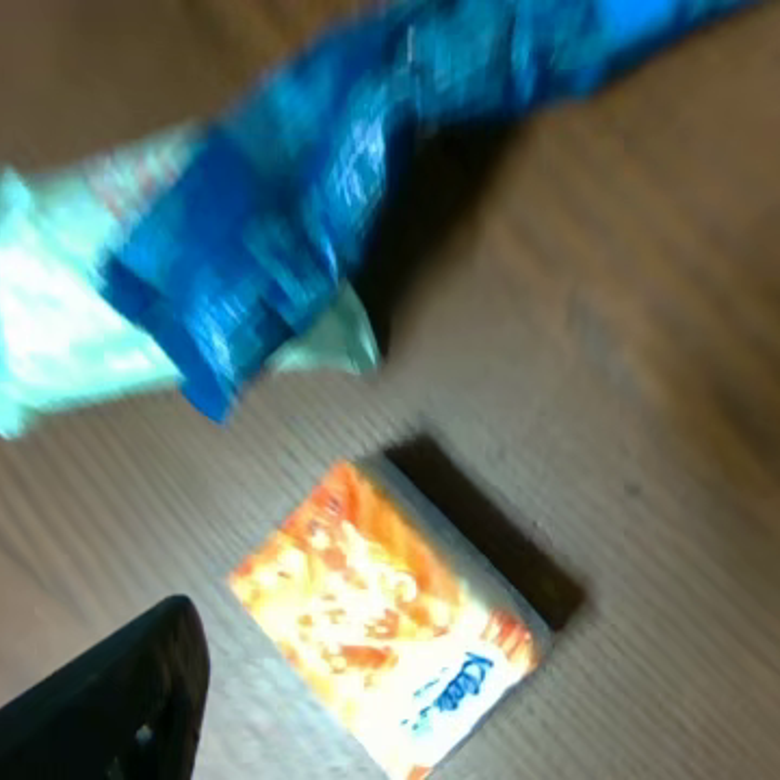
As the camera sees it, on which side, left or right, is the pale green packet @ (x=59, y=356) free to be touched without a sideways swipe also catching the glossy blue packet @ (x=241, y=250)?
[A] right
[B] left
[B] left
If only the left half of the picture were kept, would the glossy blue packet @ (x=241, y=250) be cropped out?
[A] no
[B] yes
[A] no
If I pad the canvas so the pale green packet @ (x=59, y=356) ends up centred, which side needs the extra padding, left or right?
[A] left
[B] right
[A] left
